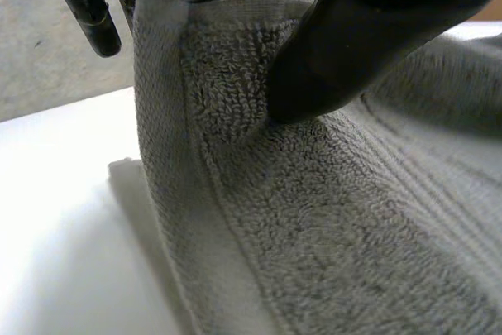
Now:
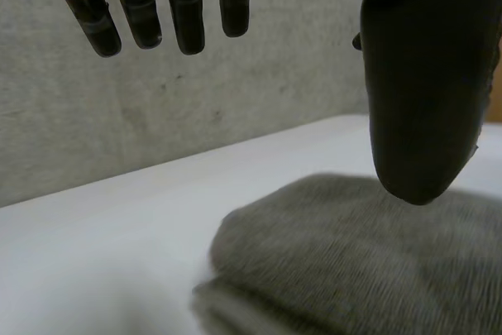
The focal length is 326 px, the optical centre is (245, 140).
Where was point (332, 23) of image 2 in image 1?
out of view
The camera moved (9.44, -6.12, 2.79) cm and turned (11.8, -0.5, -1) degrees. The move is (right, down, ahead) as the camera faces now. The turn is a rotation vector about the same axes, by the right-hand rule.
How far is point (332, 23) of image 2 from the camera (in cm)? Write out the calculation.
Same point in image 1: out of view, so can't triangulate
Depth by eye ≈ 91.3 cm
